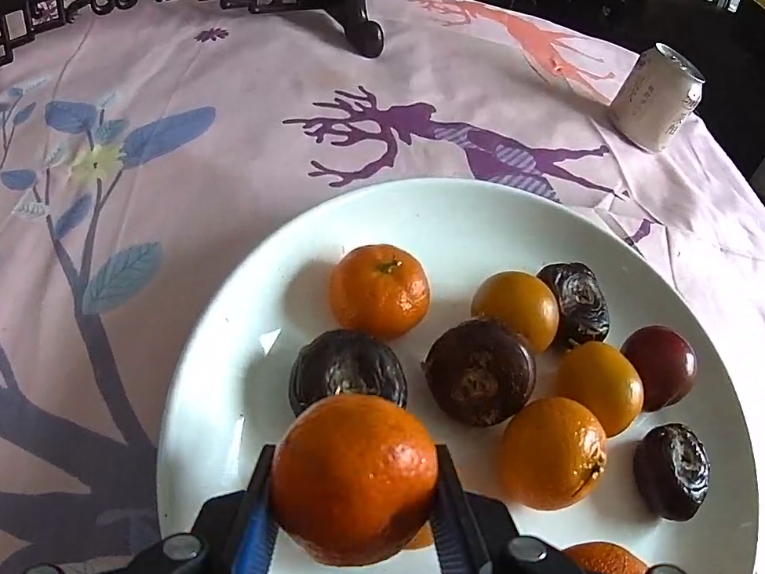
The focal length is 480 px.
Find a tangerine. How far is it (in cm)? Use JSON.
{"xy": [354, 475], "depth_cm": 9.4}
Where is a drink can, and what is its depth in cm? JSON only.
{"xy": [659, 93], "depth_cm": 30.2}
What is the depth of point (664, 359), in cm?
17.8
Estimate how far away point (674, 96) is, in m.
0.296
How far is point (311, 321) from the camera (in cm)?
18.4
